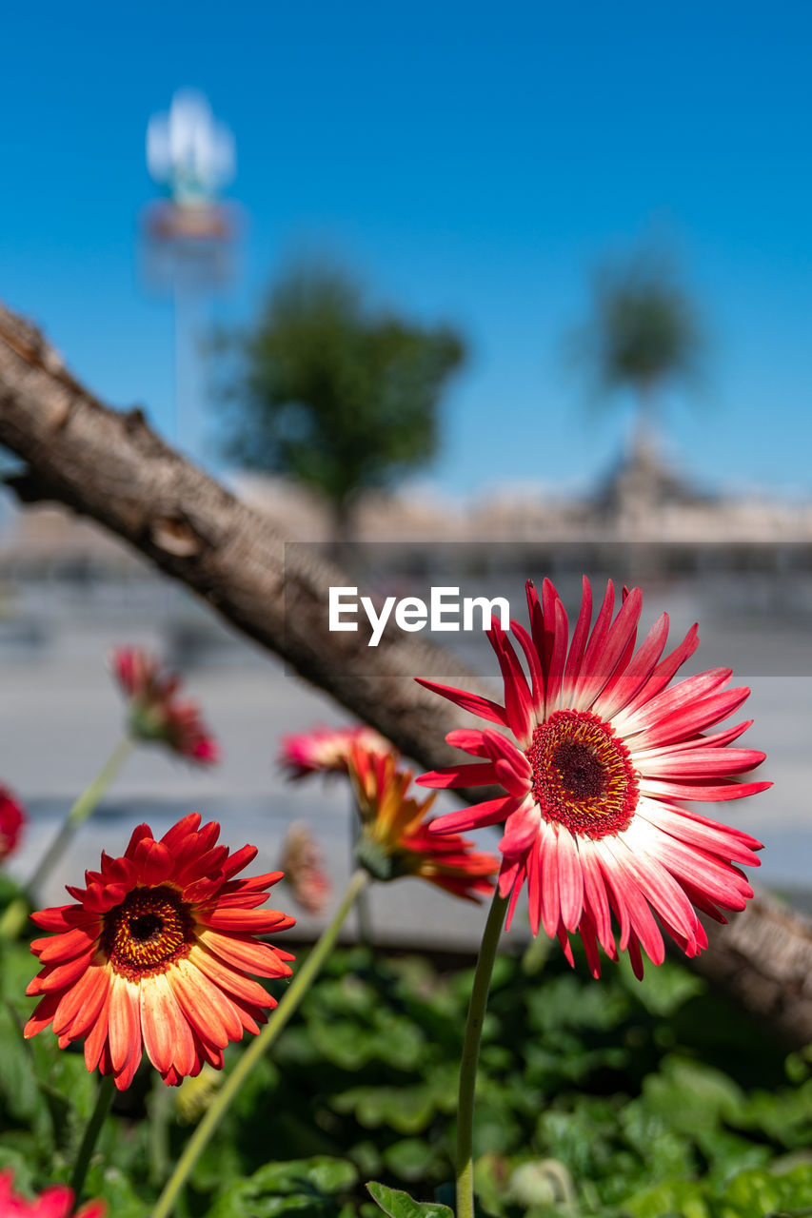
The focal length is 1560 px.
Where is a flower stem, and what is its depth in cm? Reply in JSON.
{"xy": [91, 1135], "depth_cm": 40.3}
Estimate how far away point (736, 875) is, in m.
0.376
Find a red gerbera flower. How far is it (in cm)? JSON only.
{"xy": [607, 779], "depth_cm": 38.5}
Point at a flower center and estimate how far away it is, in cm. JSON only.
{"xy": [582, 775], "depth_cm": 38.0}
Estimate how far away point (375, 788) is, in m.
0.470
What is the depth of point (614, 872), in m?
0.371
